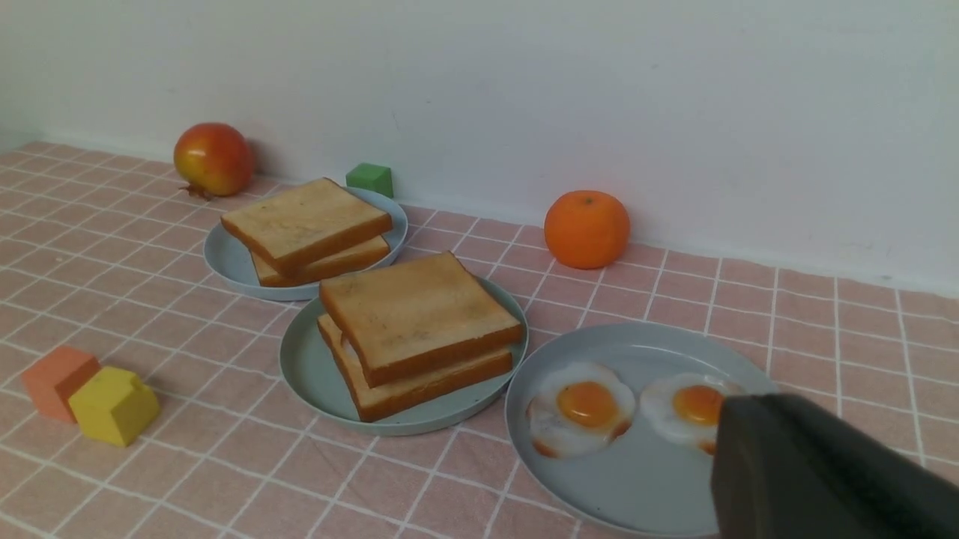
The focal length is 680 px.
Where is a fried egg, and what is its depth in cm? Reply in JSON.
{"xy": [581, 409], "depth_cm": 45.9}
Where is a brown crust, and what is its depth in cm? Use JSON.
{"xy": [488, 369], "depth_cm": 49.1}
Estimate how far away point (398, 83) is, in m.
0.66
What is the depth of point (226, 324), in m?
0.56
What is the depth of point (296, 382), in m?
0.49
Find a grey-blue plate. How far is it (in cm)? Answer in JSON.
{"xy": [634, 487], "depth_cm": 41.5}
